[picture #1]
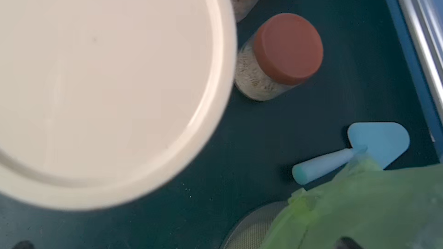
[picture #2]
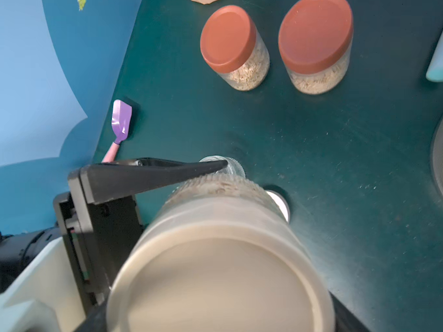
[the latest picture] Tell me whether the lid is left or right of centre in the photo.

right

